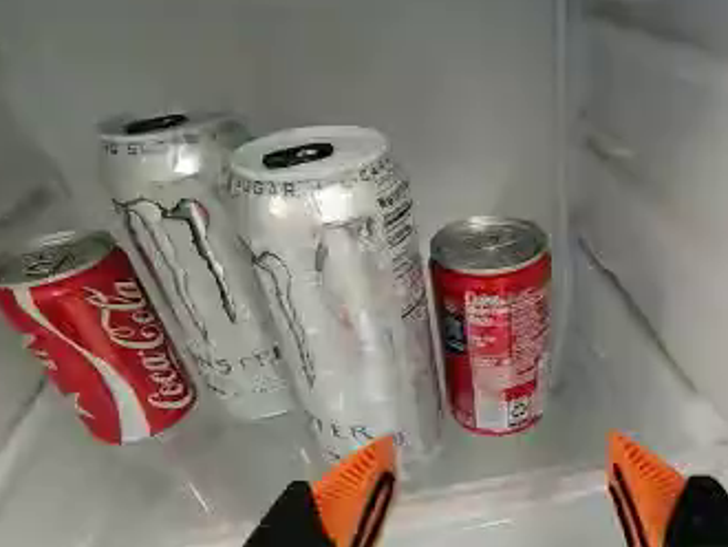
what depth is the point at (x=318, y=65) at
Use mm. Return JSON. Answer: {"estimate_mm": 408}
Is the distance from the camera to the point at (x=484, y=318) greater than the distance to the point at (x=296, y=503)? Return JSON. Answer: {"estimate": true}
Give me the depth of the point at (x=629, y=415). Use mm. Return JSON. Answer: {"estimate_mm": 333}
